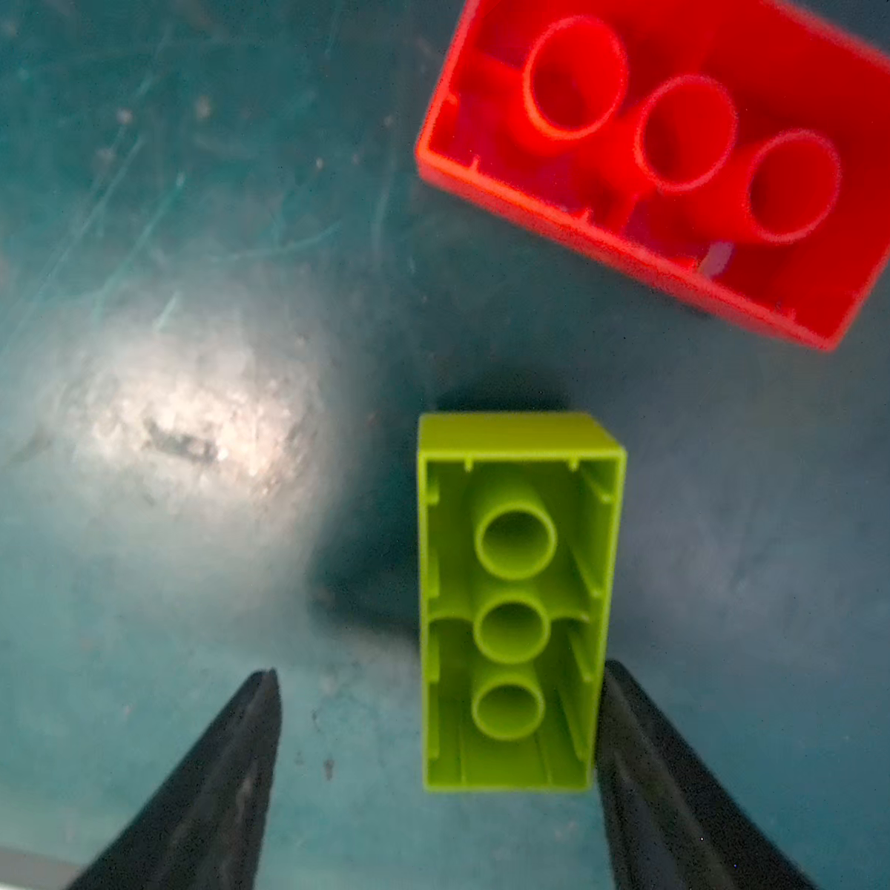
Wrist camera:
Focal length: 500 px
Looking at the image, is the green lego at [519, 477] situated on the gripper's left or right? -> right
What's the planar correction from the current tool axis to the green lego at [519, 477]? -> right: 1.9 cm, up: 4.0 cm
